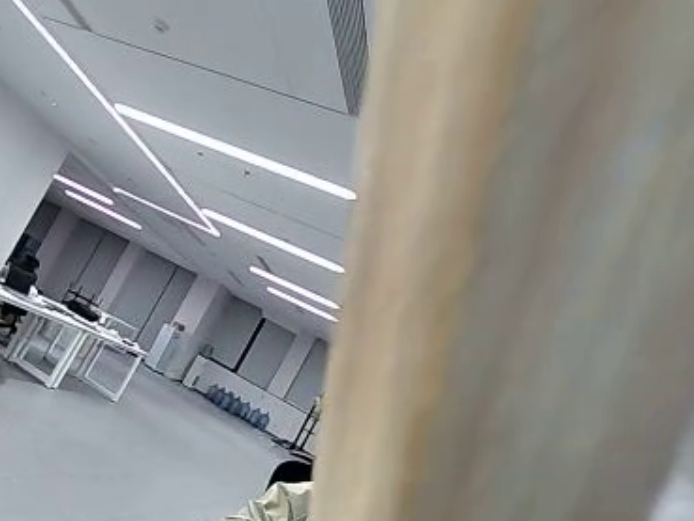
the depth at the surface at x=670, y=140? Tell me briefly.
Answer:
It's roughly 4.4 cm from the lens.
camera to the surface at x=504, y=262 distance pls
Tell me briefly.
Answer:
I'd say 5.0 cm.
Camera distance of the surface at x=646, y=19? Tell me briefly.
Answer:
4.6 cm.
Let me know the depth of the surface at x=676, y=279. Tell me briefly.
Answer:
Its depth is about 4.6 cm.
